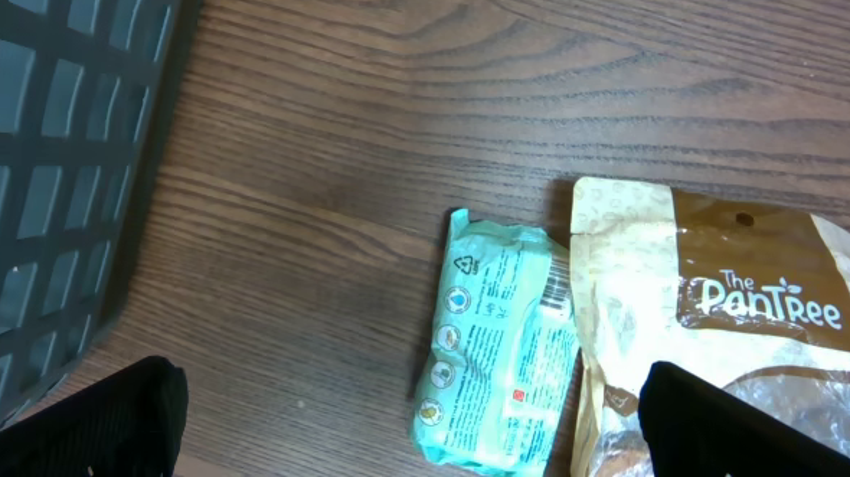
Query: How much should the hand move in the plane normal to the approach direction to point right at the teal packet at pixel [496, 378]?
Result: Go 4.4 centimetres right and 9.6 centimetres down.
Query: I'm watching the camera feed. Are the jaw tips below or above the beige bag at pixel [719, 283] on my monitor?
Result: In the photo, the jaw tips are below the beige bag at pixel [719, 283].
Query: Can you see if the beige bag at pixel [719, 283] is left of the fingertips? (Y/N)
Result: N
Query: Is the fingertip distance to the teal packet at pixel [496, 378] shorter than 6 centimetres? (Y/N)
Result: N
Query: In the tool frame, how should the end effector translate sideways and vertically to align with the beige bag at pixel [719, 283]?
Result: Move the gripper 13.4 centimetres right and 4.0 centimetres down.
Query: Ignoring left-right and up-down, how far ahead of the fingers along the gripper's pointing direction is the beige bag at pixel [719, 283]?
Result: That'd be 9.5 centimetres.
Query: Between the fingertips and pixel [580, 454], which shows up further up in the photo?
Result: In the photo, the fingertips appear further up.
